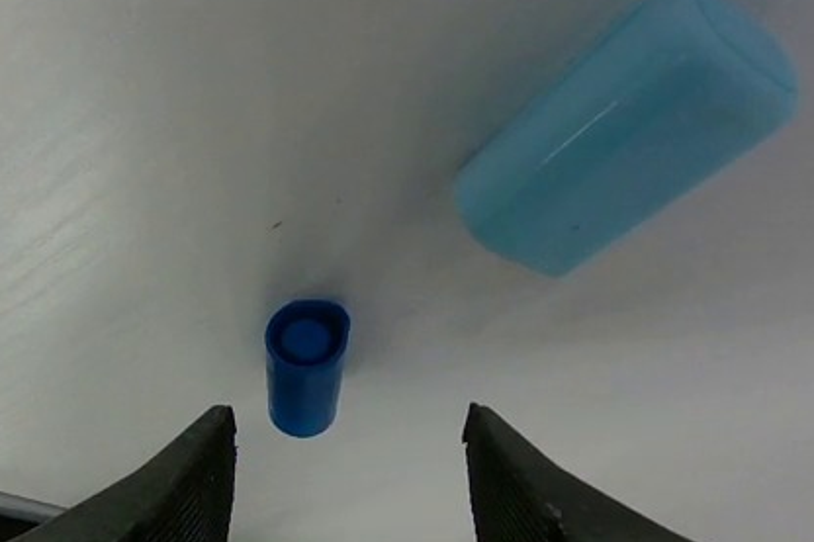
To be level with the small dark blue cap, the gripper must still advance 1.1 cm.
Measured against the claw, the pale blue tube at <683, 85> lies right.
The lateral offset of the small dark blue cap from the gripper fingertips is 0.8 cm left.
